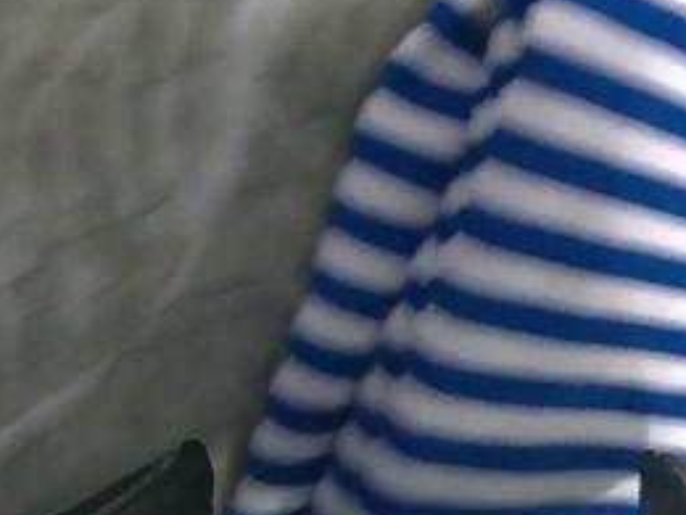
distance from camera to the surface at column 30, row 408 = 0.138 m
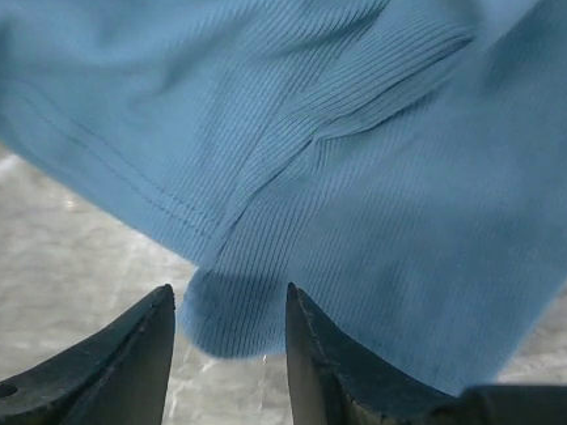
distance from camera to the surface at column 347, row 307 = 0.169 m
